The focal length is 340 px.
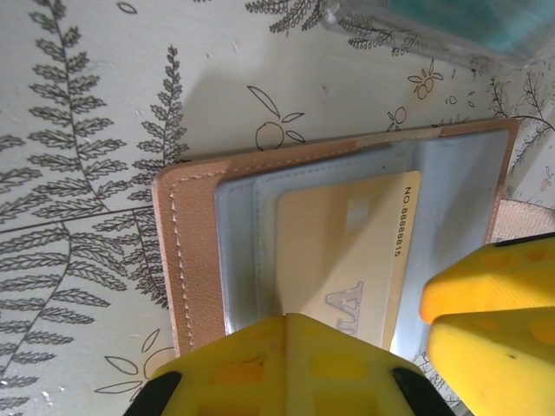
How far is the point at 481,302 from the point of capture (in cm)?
11.4

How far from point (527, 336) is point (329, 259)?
0.054 metres

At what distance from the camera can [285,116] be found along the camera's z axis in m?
0.089

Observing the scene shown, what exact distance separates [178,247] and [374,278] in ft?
0.247

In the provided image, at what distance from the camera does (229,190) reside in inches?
3.14

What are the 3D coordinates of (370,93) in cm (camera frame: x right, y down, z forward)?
(2.8, -3.5, 10.3)

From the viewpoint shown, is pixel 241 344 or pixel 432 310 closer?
pixel 241 344

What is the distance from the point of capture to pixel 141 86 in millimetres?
67

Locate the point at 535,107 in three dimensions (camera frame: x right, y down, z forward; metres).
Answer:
(0.130, -0.051, 0.170)

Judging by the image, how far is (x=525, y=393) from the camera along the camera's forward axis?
7.7 cm

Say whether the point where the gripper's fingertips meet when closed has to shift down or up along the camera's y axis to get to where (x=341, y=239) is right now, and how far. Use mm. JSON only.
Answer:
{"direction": "up", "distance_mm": 25}

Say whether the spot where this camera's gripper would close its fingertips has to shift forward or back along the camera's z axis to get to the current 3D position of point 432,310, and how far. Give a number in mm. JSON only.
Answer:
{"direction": "forward", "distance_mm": 27}

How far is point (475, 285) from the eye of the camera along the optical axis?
0.371ft

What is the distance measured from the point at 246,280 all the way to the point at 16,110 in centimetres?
6.1

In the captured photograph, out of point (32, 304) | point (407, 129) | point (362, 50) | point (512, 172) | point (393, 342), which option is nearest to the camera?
point (32, 304)

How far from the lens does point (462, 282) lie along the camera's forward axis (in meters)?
0.114

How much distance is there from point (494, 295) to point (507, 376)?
3.7 centimetres

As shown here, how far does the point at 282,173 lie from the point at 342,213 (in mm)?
27

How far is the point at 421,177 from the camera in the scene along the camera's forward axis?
0.411 ft

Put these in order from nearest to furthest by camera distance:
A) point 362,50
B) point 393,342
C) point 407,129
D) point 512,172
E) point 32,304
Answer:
point 32,304
point 362,50
point 407,129
point 393,342
point 512,172

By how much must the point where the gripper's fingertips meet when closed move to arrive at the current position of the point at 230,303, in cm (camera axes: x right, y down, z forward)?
(-1.5, -0.9, -0.4)

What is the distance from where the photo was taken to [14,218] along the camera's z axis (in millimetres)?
62

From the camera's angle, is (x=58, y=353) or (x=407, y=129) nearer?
(x=58, y=353)

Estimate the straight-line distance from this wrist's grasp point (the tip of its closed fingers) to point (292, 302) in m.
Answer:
0.011

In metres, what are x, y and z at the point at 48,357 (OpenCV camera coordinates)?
(-0.051, 0.033, 0.073)

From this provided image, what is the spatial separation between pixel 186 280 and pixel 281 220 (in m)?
0.029

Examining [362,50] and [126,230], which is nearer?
[126,230]
